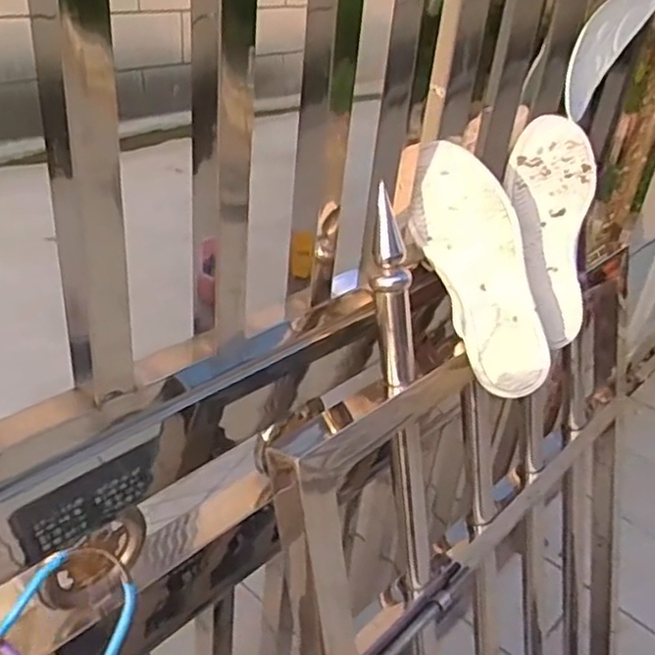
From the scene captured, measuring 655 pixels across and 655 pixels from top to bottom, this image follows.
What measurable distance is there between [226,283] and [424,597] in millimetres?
432

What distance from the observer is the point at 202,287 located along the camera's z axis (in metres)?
0.538

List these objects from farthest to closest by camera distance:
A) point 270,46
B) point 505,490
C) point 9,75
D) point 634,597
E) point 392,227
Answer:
point 634,597, point 505,490, point 392,227, point 270,46, point 9,75

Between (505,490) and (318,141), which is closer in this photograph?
(318,141)

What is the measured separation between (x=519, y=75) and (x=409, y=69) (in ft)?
0.757

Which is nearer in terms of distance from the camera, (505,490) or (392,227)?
(392,227)

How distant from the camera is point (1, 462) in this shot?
444 millimetres

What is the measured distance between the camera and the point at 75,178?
394 mm

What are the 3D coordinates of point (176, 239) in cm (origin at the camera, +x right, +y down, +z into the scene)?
(-11.5, -6.8, 53.4)

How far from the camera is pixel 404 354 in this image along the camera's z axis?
65.5cm

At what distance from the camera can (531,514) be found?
995 millimetres

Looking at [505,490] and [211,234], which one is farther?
[505,490]

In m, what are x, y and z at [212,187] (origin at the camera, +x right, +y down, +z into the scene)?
(-0.081, -0.098, 0.487)

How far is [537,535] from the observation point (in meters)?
1.028

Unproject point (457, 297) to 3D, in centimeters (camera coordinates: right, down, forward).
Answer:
(13.1, -3.0, 68.8)

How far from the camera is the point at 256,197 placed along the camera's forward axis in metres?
0.594

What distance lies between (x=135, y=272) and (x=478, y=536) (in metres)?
0.550

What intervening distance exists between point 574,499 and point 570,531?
2.54 inches

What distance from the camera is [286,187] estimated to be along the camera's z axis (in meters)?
0.581

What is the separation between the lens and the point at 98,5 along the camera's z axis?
364 millimetres

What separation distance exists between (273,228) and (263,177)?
0.148 ft

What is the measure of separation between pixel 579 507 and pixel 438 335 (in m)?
0.516

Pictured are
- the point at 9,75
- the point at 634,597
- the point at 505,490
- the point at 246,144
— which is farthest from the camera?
the point at 634,597
